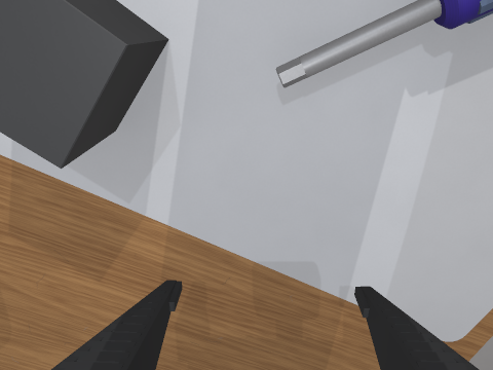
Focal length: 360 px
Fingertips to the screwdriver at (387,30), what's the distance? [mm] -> 111mm
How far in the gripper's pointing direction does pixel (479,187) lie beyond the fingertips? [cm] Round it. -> 4cm
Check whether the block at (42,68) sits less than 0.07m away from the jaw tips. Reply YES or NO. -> NO
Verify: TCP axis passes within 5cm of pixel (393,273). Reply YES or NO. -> NO
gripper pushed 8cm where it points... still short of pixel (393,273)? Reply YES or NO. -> NO
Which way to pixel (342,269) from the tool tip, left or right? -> right
